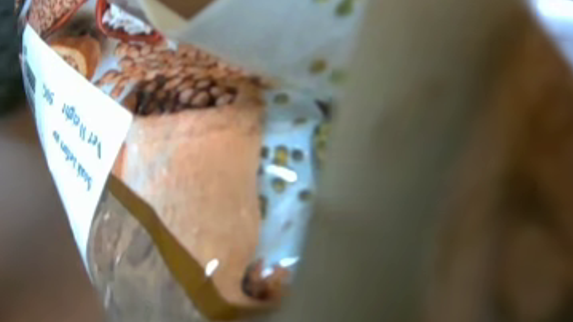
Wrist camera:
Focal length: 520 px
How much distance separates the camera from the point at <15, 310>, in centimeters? 52.9
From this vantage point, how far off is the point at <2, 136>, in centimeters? 63.9
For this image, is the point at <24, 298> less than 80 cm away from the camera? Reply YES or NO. YES
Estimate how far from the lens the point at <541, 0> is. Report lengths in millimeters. 376
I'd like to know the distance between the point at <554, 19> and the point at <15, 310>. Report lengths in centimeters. 55.9
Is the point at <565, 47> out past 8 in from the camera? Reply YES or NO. YES
